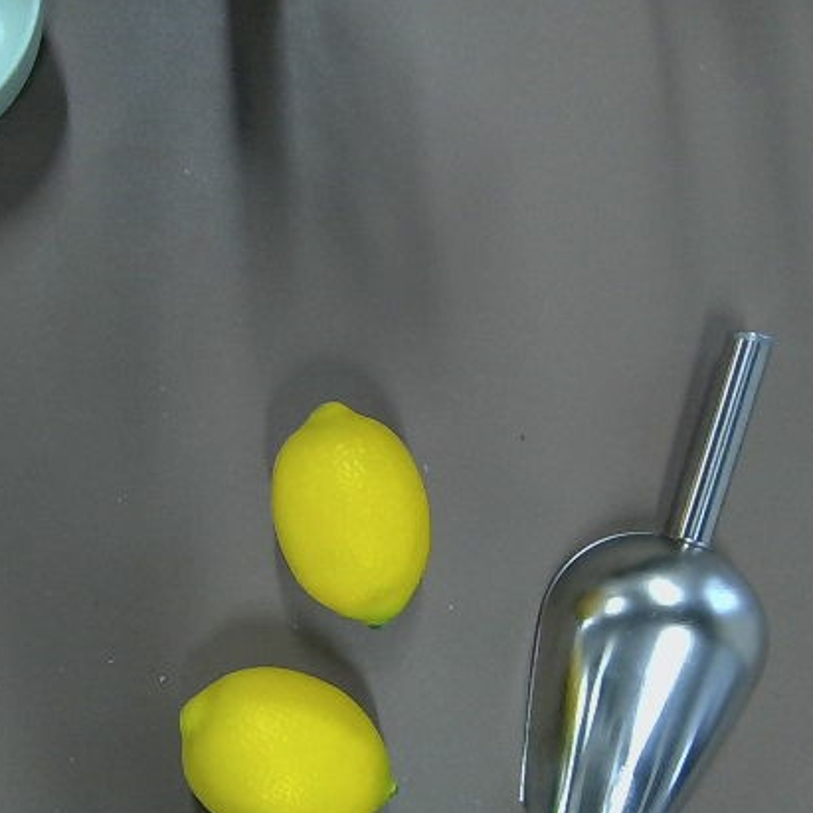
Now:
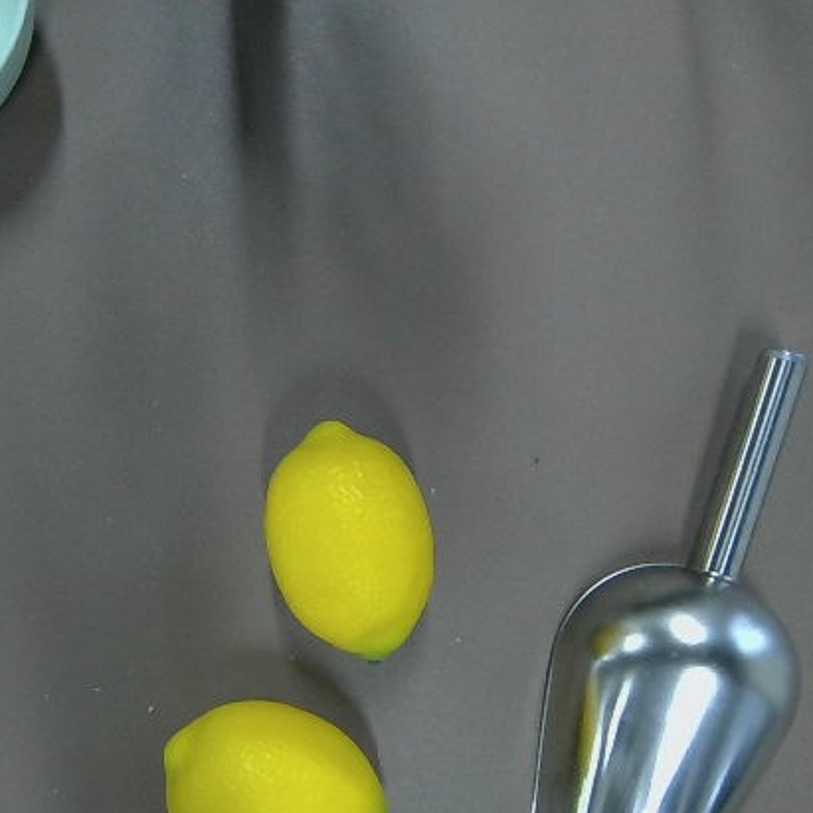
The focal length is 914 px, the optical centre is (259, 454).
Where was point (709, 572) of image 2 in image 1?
[683, 539]
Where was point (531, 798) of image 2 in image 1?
[521, 752]
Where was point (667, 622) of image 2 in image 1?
[646, 585]
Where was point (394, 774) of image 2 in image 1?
[394, 734]
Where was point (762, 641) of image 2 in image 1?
[733, 601]
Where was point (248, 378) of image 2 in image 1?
[250, 363]
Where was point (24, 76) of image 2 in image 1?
[32, 76]
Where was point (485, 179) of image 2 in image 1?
[471, 172]
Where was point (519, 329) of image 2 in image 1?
[504, 314]
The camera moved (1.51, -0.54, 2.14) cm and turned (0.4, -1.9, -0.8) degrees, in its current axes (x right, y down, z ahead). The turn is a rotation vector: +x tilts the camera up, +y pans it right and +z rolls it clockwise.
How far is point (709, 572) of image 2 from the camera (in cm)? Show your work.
In image 1: (683, 539)
Lens distortion: small
Without the rotation = (683, 539) rotated by (-0.4, 1.9, 0.8) degrees = (719, 553)
Shift in y = 553 − 572 = -19 px
Pixels from centre = 553 − 454 = 99 px
Depth = (focal length × move down − pixels from centre × move ahead) ÷ shift = (914 × (-0.54) − 99 × 2.14) ÷ (-19) = (-493.56 − 211.86) ÷ (-19) = -705.42 ÷ (-19) = 37.1 cm
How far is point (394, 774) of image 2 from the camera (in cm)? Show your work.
In image 1: (394, 734)
Lens distortion: small
Without the rotation = (394, 734) rotated by (-0.4, 1.9, 0.8) degrees = (421, 745)
Shift in y = 745 − 774 = -29 px
Pixels from centre = 745 − 454 = 291 px
Depth = (focal length × move down − pixels from centre × move ahead) ÷ shift = (914 × (-0.54) − 291 × 2.14) ÷ (-29) = (-493.56 − 622.74) ÷ (-29) = -1116.3 ÷ (-29) = 38.5 cm
